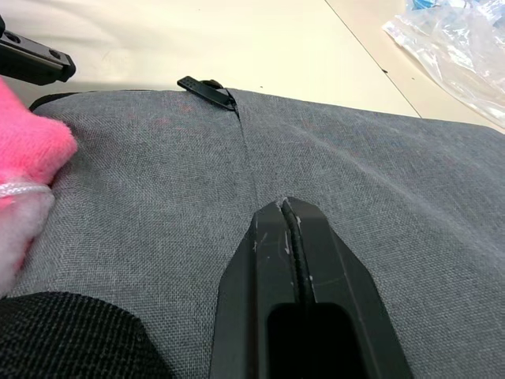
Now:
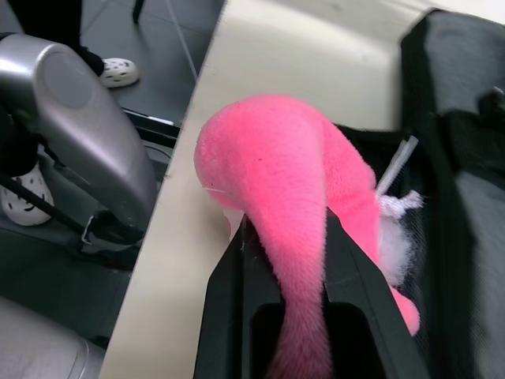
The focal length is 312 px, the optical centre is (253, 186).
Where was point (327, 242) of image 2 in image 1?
on the gripper
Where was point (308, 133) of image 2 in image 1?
out of view
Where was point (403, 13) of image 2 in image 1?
[93, 77]
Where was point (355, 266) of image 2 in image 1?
on the gripper
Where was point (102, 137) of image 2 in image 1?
out of view
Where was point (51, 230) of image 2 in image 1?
out of view
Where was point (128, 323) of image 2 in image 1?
out of view
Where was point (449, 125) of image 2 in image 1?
out of view
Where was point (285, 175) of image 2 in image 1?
out of view
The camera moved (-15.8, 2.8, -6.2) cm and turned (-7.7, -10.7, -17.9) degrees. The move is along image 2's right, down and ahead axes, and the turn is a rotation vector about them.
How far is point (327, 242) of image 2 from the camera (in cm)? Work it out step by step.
Same point in image 1: it moves with the camera, so can't triangulate
Depth by eye ≈ 6.6 cm
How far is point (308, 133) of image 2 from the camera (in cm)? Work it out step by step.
Same point in image 1: out of view, so can't triangulate
Depth by eye ≈ 7.8 cm
